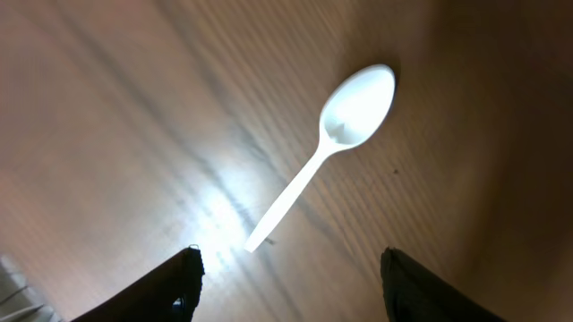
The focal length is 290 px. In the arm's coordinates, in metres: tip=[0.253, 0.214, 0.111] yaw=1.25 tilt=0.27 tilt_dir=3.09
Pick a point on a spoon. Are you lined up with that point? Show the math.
Spoon: pixel (354, 110)
Spot straight below the gripper: (299, 174)
Error right in the image ≈ 0.036 m
Error up in the image ≈ 0.048 m
Image right, in the arm's axes = (cos(yaw), sin(yaw)) = (cos(1.25), sin(1.25)) = (0.315, 0.949)
Image up, in the arm's axes = (-sin(yaw), cos(yaw)) = (-0.949, 0.315)
Move = error right × image right + error up × image up = 0.036 × (0.315, 0.949) + 0.048 × (-0.949, 0.315) = (-0.034, 0.049) m
New position = tip + move = (0.253, 0.214) + (-0.034, 0.049) = (0.219, 0.263) m
Distance to move = √((-0.034)² + 0.049²) = 0.060 m
Lined up (within 0.02 m)? 0.060 ≥ 0.02, so no
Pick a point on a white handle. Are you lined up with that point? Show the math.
White handle: pixel (285, 200)
Spot straight below the gripper: (299, 174)
Error right in the image ≈ -0.011 m
Error up in the image ≈ -0.021 m
Image right, in the arm's axes = (cos(yaw), sin(yaw)) = (cos(1.25), sin(1.25)) = (0.315, 0.949)
Image up, in the arm's axes = (-sin(yaw), cos(yaw)) = (-0.949, 0.315)
Move = error right × image right + error up × image up = -0.011 × (0.315, 0.949) + (-0.021) × (-0.949, 0.315) = (0.016, -0.017) m
New position = tip + move = (0.253, 0.214) + (0.016, -0.017) = (0.269, 0.197) m
Distance to move = √(0.016² + (-0.017)²) = 0.023 m
Lined up (within 0.02 m)? 0.023 ≥ 0.02, so no
